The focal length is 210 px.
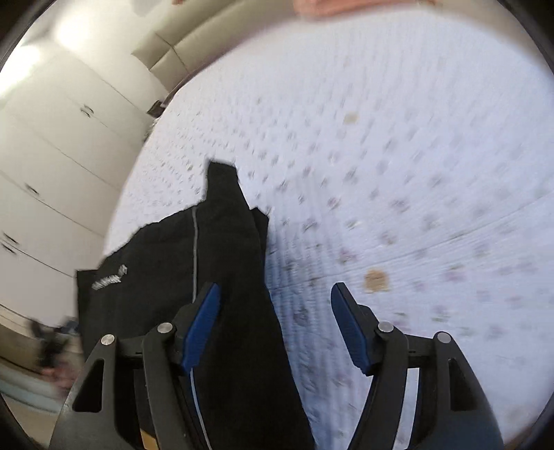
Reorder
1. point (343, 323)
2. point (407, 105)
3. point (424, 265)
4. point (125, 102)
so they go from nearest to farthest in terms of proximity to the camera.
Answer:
point (343, 323)
point (424, 265)
point (407, 105)
point (125, 102)

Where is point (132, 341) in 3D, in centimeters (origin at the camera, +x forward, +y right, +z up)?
(6.7, -6.0, -4.7)

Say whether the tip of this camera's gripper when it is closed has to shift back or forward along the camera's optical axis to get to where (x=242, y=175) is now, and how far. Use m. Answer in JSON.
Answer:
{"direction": "forward", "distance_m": 0.155}

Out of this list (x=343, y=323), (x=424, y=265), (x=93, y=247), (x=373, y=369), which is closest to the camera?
(x=373, y=369)

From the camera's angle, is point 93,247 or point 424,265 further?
point 93,247

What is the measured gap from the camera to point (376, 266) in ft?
0.501

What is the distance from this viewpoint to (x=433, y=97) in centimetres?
18.7

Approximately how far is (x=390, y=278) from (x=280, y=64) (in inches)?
23.77

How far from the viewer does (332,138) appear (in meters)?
0.235

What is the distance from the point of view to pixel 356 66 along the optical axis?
0.969 ft

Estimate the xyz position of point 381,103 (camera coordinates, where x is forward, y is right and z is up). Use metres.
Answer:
(0.225, 0.146, 0.175)

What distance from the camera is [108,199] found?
1278 millimetres

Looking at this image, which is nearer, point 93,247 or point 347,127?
point 347,127

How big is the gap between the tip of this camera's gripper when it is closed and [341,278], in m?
0.063

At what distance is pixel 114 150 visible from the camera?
1388 mm

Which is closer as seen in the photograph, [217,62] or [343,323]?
[343,323]

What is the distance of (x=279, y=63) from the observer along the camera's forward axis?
47.9 cm

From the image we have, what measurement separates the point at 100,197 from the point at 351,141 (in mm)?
1731

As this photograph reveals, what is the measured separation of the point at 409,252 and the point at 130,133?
229.5 cm

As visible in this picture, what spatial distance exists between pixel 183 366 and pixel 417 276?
0.158 m

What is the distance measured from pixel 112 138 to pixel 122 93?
2.011 feet

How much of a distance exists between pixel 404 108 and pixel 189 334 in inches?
12.30

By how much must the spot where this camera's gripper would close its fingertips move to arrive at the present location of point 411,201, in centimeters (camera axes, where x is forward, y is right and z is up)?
(2.9, 12.0, 6.3)

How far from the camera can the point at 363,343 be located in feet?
0.225

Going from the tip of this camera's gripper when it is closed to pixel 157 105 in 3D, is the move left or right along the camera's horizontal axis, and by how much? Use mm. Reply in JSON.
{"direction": "left", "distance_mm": 1123}

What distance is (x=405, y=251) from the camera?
5.71 inches

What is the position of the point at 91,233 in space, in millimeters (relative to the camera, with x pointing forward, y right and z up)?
(1086, -1275, -13)
